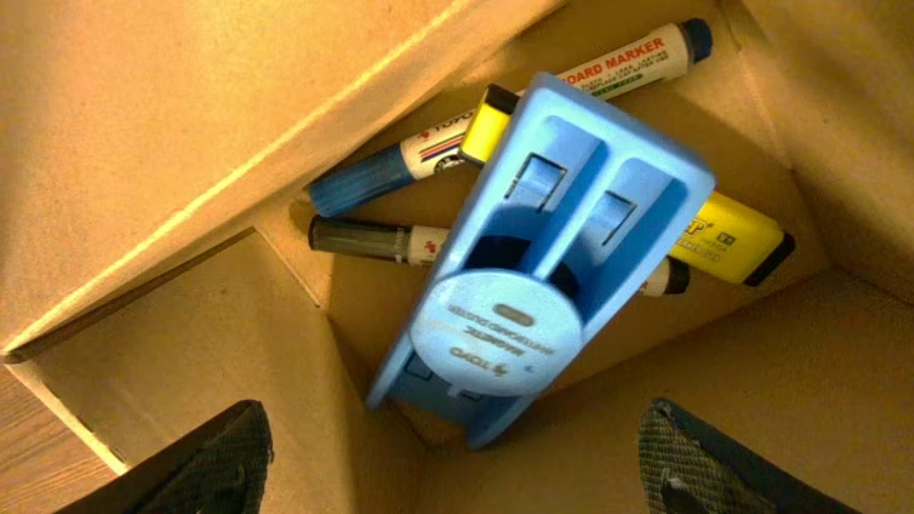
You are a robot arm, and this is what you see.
So if I just push forward from here, do I pass within 3 cm of the blue case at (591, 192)? Answer in JSON.
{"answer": false}
What's the offset between my fingertips and the blue marker at (659, 57), per axis of my own frame? Answer in centimetres. A rough figure will do. Answer in JSON. Use signs: + is left and up and forward.
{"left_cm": -6, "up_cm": 7, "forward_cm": 8}
Relative to the hand, does the yellow highlighter at (734, 243) fall on the left or right? Answer in JSON.
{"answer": "right"}
How far forward of the tool tip is the blue case, along the tool axis? Answer in centimetres. A rough figure will do. Answer in JSON.
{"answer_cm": 4}
